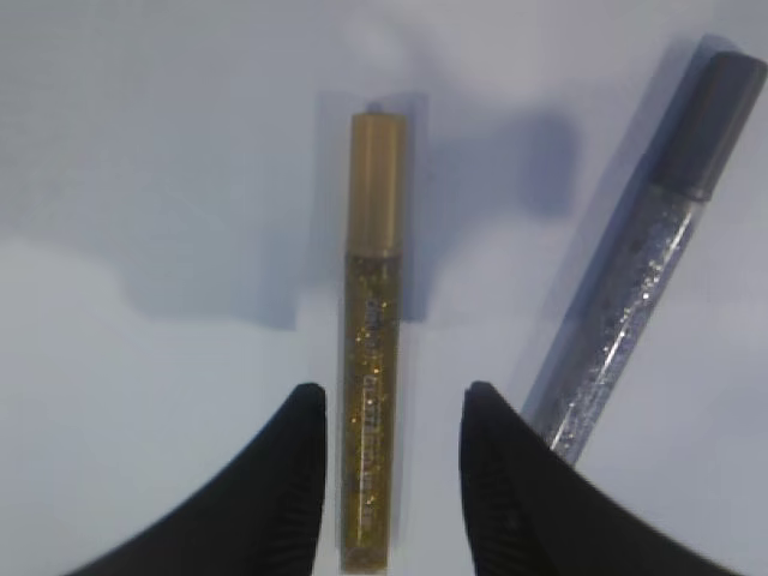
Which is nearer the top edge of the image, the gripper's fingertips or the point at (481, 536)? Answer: the gripper's fingertips
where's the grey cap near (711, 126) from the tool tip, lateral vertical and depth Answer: 7.2 cm right, 5.4 cm up, 3.9 cm forward
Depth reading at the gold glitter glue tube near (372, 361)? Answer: 14.6 cm
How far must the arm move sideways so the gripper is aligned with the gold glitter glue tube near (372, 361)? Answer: 0.5 cm left
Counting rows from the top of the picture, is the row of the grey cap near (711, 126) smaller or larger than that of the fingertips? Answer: smaller
